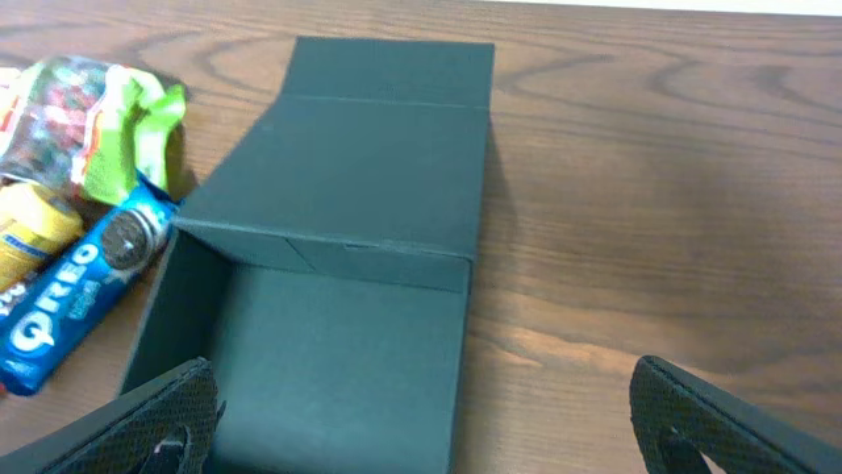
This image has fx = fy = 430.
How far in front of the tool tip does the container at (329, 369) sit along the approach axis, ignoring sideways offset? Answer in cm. 17.2 cm or so.
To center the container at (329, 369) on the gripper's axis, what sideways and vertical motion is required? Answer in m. Move 0.065 m left and 0.149 m down.
